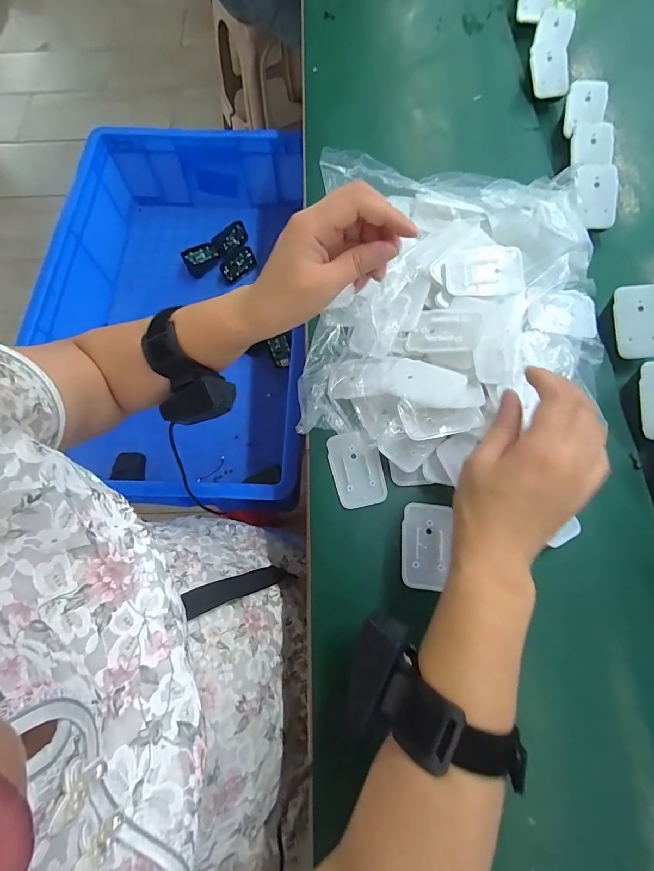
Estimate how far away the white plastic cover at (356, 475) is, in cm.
36.8
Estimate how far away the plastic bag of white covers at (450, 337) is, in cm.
37.5
